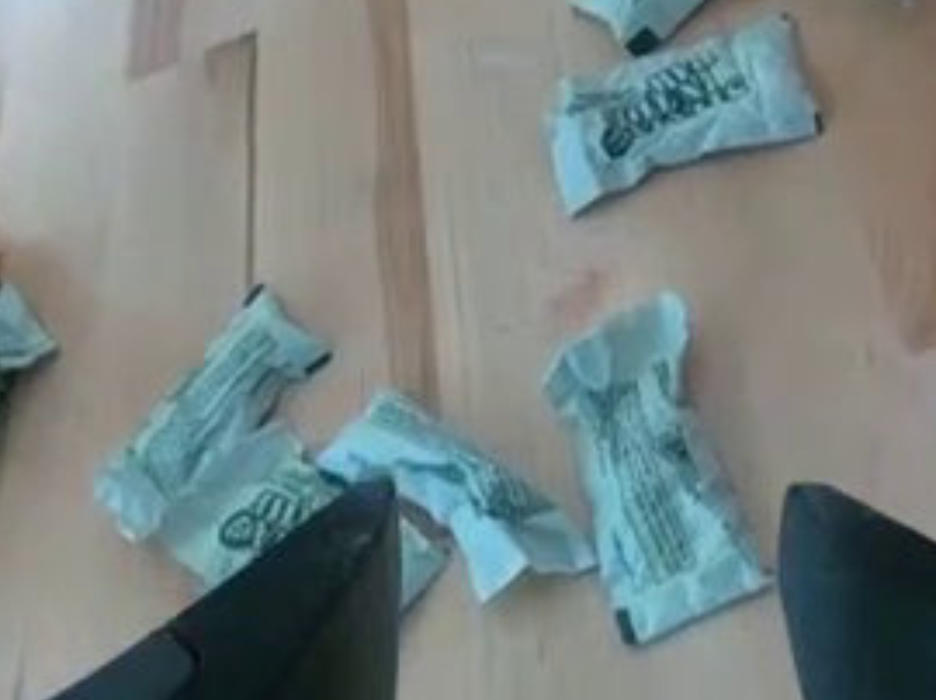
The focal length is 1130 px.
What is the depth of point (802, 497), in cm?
10.3
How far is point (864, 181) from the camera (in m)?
0.212
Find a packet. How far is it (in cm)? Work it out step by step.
Pixel: (677, 566)
Opposite edges: (607, 324), (697, 619)
Span in the image = √((697 − 607)² + (619 − 324)²) = 308 px
Real span ≈ 5.5 cm
Distance from the camera = focal length × real span ÷ span in the image = 1130 × 5.5 ÷ 308 = 20.2 cm
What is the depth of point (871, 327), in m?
0.198
